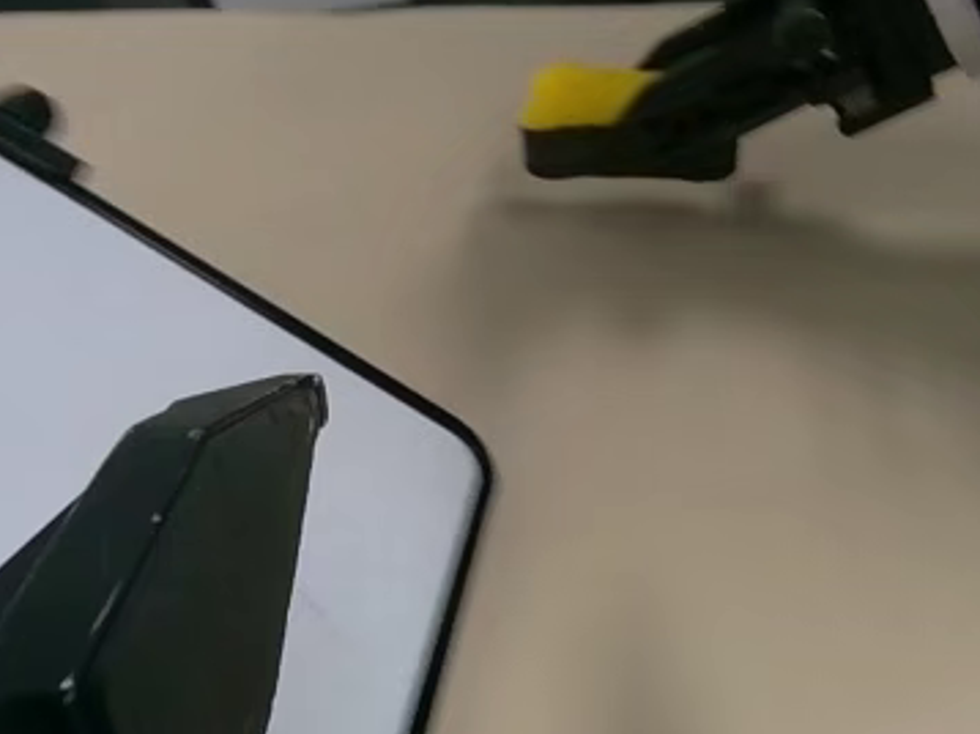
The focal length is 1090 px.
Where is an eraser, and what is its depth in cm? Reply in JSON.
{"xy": [581, 102], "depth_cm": 33.3}
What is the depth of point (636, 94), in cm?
32.3
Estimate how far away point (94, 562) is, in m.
0.064
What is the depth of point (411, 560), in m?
0.220
